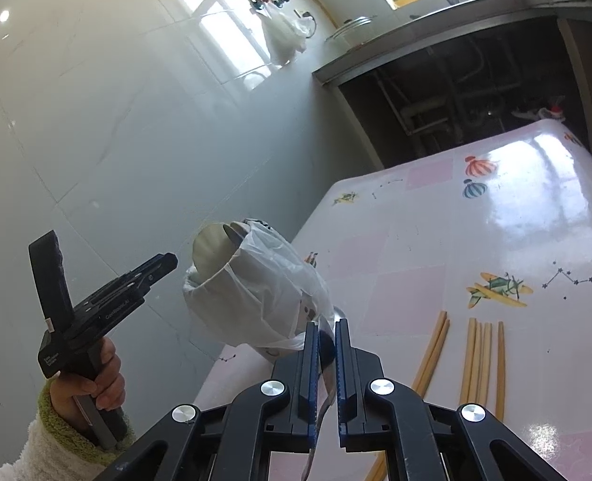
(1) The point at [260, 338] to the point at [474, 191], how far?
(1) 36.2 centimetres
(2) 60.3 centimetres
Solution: (1) 36.2 centimetres
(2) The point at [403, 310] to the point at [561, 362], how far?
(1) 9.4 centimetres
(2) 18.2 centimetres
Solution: (2) 18.2 centimetres
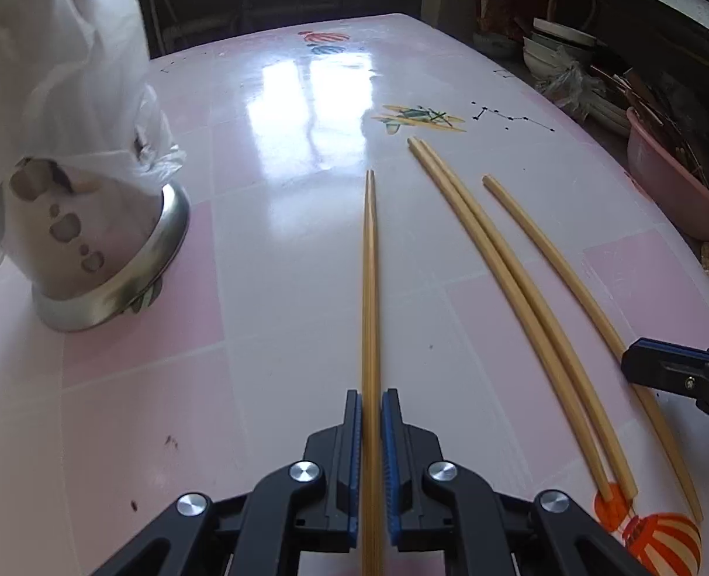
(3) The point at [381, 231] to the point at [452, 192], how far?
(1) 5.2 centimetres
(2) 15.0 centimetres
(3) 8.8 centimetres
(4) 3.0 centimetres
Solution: (1) 5.2 centimetres
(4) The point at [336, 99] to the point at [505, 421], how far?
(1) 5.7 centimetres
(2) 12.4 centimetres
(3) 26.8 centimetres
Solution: (3) 26.8 centimetres
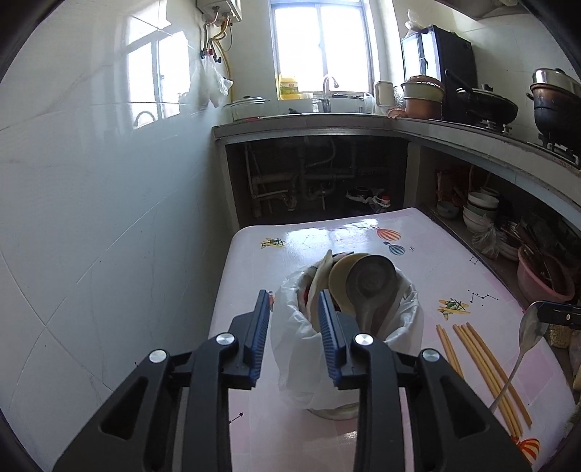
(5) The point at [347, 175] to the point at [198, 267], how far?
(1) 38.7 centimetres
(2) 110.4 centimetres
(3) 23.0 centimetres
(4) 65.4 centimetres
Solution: (2) 110.4 centimetres
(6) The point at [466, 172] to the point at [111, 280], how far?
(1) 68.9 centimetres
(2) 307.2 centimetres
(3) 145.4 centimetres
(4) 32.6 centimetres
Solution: (3) 145.4 centimetres
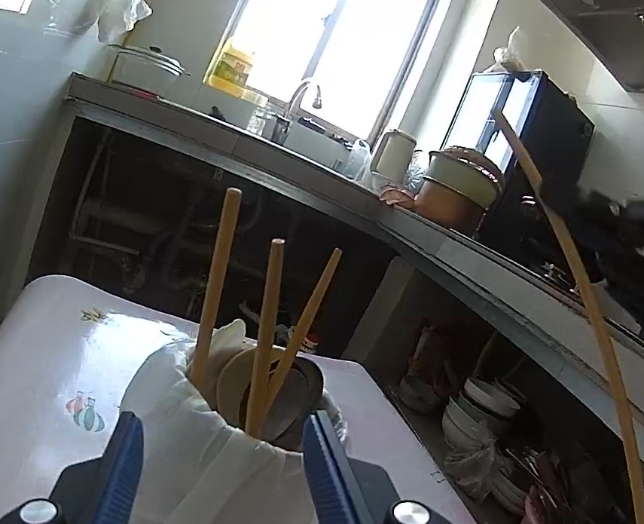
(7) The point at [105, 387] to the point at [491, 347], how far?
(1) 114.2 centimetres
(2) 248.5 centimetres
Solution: (1) 114.2 centimetres
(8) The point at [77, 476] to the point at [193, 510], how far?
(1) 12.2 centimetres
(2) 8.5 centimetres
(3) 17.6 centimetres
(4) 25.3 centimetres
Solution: (1) 12.2 centimetres
